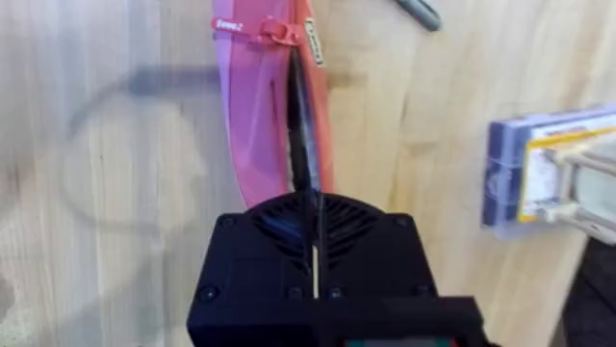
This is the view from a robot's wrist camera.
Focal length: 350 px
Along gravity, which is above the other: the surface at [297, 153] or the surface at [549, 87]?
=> surface at [297, 153]
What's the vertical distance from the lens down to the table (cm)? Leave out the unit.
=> 32.1
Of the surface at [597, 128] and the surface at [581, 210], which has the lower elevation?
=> surface at [597, 128]
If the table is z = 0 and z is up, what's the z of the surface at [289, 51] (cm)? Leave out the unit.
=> 9.2
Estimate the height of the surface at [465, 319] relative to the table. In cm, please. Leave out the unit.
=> 26.9
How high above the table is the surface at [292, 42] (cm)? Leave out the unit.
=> 9.4
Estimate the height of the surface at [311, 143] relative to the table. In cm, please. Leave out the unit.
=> 10.5
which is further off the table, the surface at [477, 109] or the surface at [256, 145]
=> surface at [256, 145]
